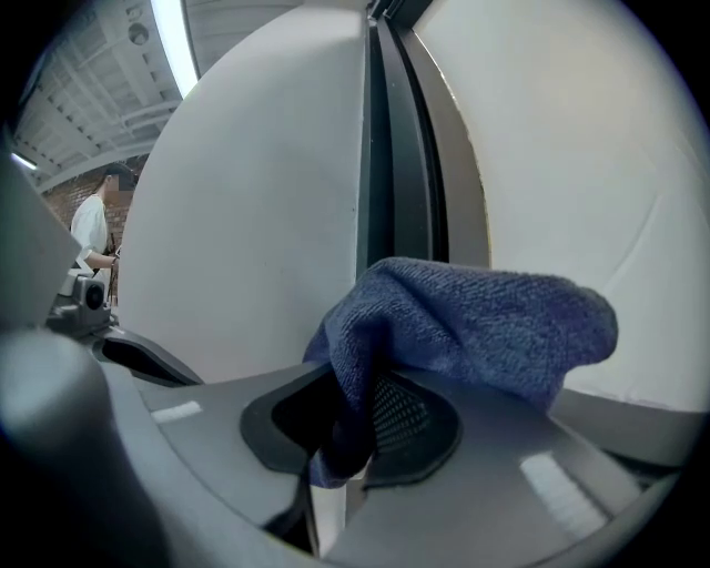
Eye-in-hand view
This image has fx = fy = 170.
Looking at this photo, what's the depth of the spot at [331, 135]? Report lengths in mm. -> I'd estimate 190 millimeters.
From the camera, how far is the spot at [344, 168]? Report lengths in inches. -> It's 7.7 inches away.
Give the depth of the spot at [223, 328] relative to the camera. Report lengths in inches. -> About 6.2 inches.
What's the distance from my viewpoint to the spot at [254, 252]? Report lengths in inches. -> Looks like 6.6 inches.
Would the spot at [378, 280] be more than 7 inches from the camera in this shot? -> no
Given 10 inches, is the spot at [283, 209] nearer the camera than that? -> yes
